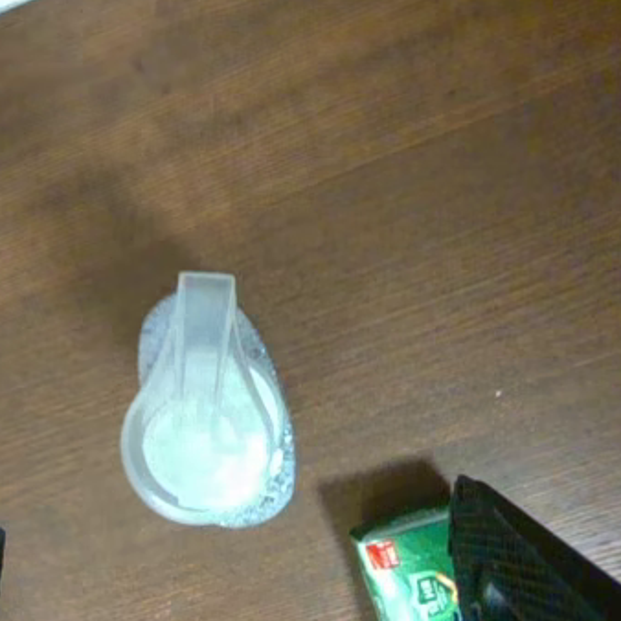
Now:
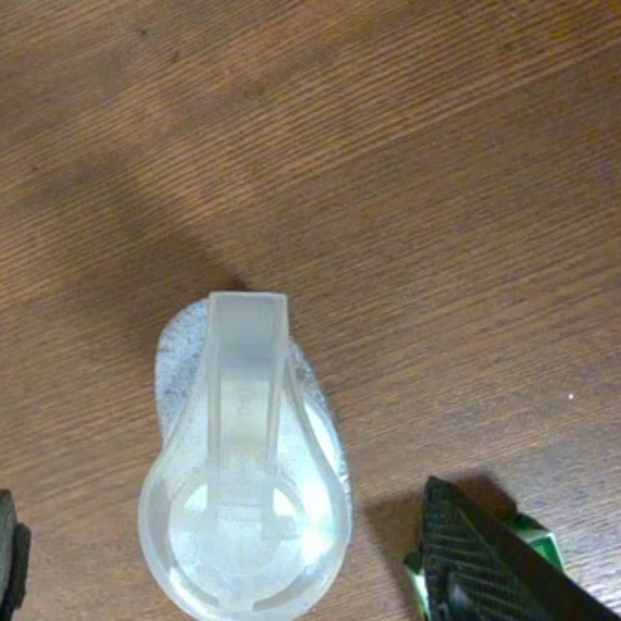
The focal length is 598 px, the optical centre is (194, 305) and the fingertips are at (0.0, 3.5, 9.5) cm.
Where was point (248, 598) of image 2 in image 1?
[201, 496]
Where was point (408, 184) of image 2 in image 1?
[365, 206]
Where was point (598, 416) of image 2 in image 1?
[520, 411]
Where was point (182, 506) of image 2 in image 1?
[153, 428]
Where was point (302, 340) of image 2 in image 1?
[269, 338]
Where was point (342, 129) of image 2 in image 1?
[310, 157]
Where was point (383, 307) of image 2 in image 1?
[339, 311]
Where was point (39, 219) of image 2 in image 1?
[43, 225]
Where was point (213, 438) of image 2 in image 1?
[178, 384]
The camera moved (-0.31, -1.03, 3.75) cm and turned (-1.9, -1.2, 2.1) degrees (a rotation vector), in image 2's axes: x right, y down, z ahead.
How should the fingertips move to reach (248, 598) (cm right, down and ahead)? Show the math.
Same point in image 1: (201, 496)
Lens distortion: small
With the camera's turn undone = (201, 496) rotated by (1.9, 1.2, -2.1) degrees = (220, 474)
Shift in y = 474 - 598 = -124 px
Pixels from centre = 474 - 305 = 169 px
Depth = (focal length * move down - pixels from centre * move ahead) / shift = (598 * (-1.03) - 169 * 3.75) / (-124) = (-615.94 - 633.75) / (-124) = -1249.69 / (-124) = 10.1 cm
Right of the camera = (x - centre x) * depth / focal length = (248 - 194) * 10.1 / 598 = 0.9 cm
Down from the camera = (y - centre y) * depth / focal length = (598 - 305) * 10.1 / 598 = 4.9 cm
From the fingertips = (right, down, depth) - fingertips = (0.9, 4.9, 10.1) - (0.0, 3.5, 9.5) = (0.9, 1.4, 0.6) cm
Would closing now pinch that exact spot? maybe
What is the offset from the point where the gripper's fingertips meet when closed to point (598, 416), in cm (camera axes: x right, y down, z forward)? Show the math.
Same point in image 1: (520, 411)
Lens distortion: small
With the camera's turn undone = (520, 411) rotated by (1.9, 1.2, -2.1) degrees = (538, 379)
Shift in x = 538 - 598 = -60 px
Pixels from centre = 538 - 194 = 344 px
Depth = (focal length * move right - pixels from centre * move ahead) / shift = (598 * (-0.31) - 344 * 3.75) / (-60) = (-185.38 - 1290) / (-60) = -1475.38 / (-60) = 24.6 cm
Right of the camera ~ 16.8 cm
Down from the camera ~ 4.6 cm
From the fingertips = (right, down, depth) - fingertips = (16.8, 4.6, 24.6) - (0.0, 3.5, 9.5) = (16.8, 1.1, 15.1) cm
Would closing now pinch that exact spot? no
